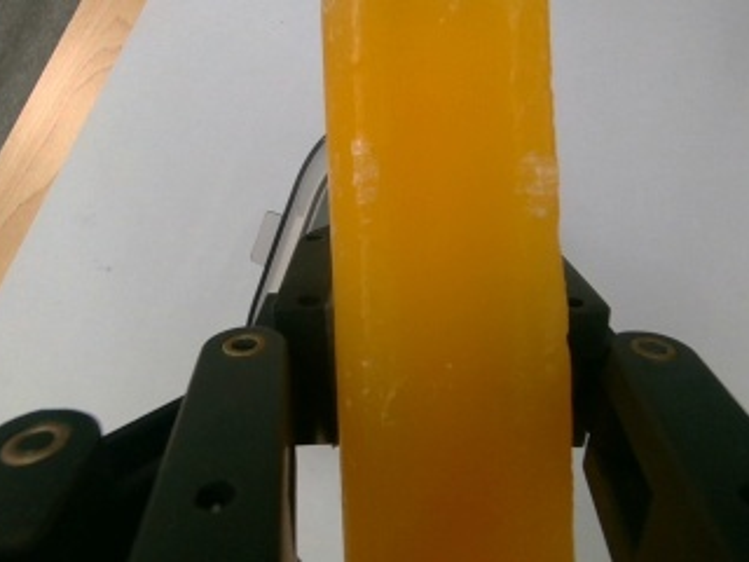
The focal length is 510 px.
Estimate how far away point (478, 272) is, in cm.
7.5
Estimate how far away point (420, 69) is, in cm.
7.6
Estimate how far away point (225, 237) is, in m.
0.260
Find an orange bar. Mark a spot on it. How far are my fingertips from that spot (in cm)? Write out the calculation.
Where the fingertips would meet: at (408, 259), depth ≈ 10.8 cm
Orange bar: at (450, 286), depth ≈ 7.5 cm
Forward = object depth - fingertip depth = 7.5 - 10.8 = -3.3 cm
Right of the fingertips ≈ 0.5 cm
Down from the fingertips ≈ 0.5 cm
Straight-line distance = √(forward² + right² + down²) = √((-3.3)² + 0.5² + 0.5²) = 3.4 cm
